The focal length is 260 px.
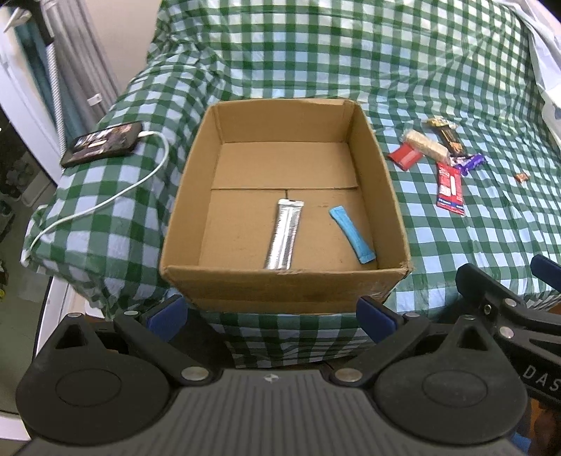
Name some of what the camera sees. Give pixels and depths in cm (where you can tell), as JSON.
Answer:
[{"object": "white charging cable", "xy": [105, 200]}, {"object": "dark phone", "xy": [103, 141], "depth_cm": 33.7}]

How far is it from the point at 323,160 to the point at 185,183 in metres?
0.26

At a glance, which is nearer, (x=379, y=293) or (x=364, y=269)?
(x=379, y=293)

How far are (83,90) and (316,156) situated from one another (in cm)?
75.5

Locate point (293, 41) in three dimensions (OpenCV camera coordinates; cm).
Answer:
(5.4, -51.1, 54.9)

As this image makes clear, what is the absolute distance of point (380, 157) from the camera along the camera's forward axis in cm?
33.1

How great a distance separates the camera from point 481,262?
0.35m

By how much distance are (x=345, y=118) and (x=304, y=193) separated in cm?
16.9

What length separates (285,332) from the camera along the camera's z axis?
372 millimetres

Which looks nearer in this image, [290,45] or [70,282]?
[70,282]

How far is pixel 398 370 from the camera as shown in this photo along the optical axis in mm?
57

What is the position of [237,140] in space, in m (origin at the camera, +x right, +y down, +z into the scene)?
(-0.073, -0.191, 0.501)

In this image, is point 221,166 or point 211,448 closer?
point 211,448

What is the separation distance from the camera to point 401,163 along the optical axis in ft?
1.58

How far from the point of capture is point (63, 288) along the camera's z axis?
827mm

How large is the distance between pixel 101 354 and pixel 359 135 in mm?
465

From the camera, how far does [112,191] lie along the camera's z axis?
0.31 meters

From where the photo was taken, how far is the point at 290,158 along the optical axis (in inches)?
18.71
